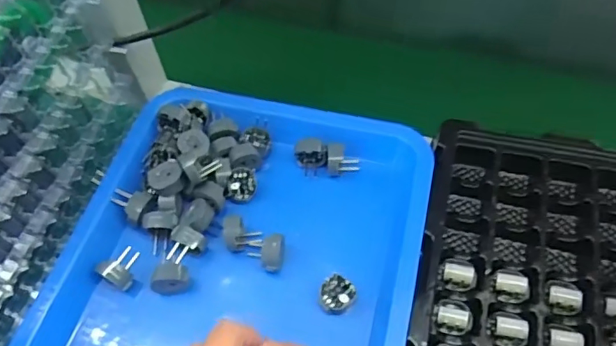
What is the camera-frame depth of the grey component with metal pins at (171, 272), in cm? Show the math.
Edges: (175, 242), (175, 294)
Actual size across the view ≈ 4.0 cm
Size in pixels = 294 - 242 = 52 px
Focal length ≈ 510 px
Depth = focal length × actual size / size in pixels = 510 × 4.0 / 52 = 39.2 cm
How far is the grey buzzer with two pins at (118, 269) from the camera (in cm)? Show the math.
Edges: (131, 246), (106, 281)
Actual size across the view ≈ 3.3 cm
Size in pixels = √((131 - 106)² + (281 - 246)²) = 43 px
Depth = focal length × actual size / size in pixels = 510 × 3.3 / 43 = 39.1 cm
